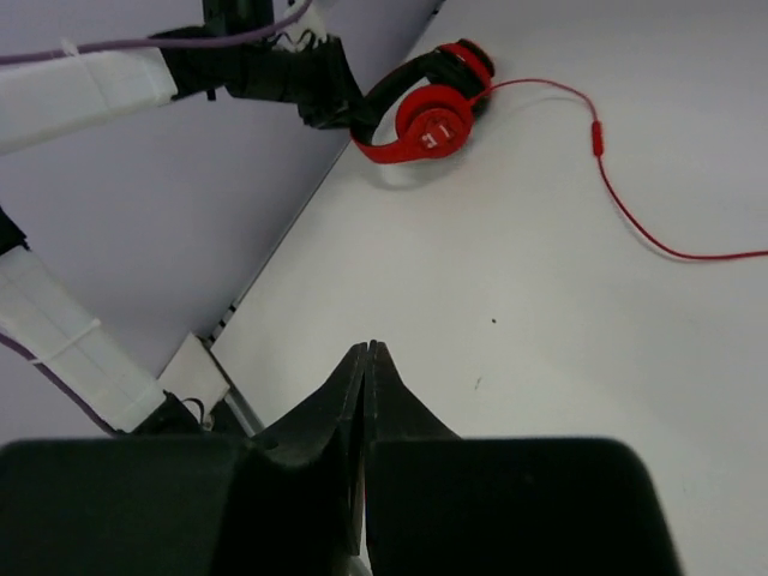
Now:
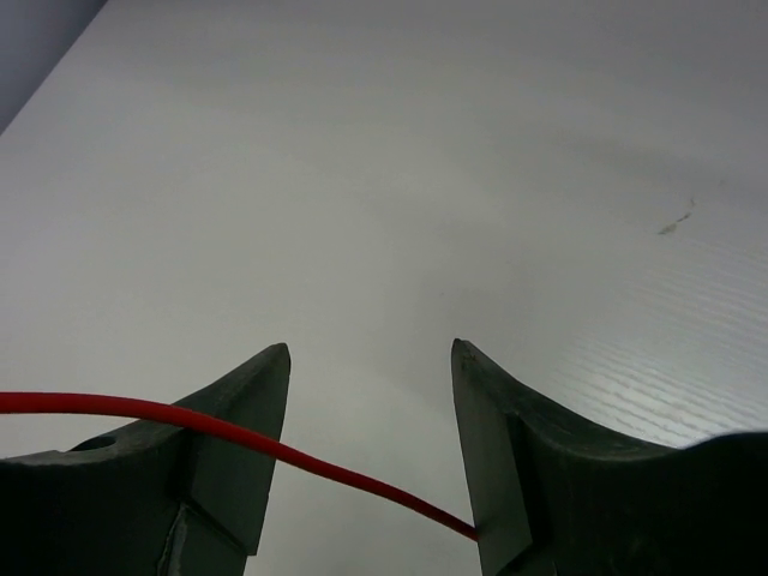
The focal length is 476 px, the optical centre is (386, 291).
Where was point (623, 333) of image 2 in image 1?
out of view
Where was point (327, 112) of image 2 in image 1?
[637, 84]
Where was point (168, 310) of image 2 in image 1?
[518, 238]
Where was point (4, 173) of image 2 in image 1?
[355, 171]
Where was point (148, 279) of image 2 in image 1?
[495, 220]
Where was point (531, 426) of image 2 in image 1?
on the gripper
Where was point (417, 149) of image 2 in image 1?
[735, 95]
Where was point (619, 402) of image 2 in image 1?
out of view
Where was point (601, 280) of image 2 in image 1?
out of view
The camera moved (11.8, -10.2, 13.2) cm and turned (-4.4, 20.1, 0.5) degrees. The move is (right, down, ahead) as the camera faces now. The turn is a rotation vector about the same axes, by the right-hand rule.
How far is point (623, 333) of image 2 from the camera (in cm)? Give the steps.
In image 1: out of view, so can't triangulate
Estimated depth ≈ 23.2 cm
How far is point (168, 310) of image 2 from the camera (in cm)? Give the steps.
In image 1: (518, 238)
Lens distortion: small
Without the rotation = (518, 238) rotated by (4.4, -20.1, -0.5) degrees = (348, 202)
Shift in x = 348 - 168 = 180 px
Pixels from centre = 348 - 386 = -38 px
Depth = (focal length · move right - pixels from centre · move ahead) / shift = (476 · 11.8 - (-38) · 13.2) / 180 = (5616.8 - (-501.6)) / 180 = 6118.4 / 180 = 34.0 cm
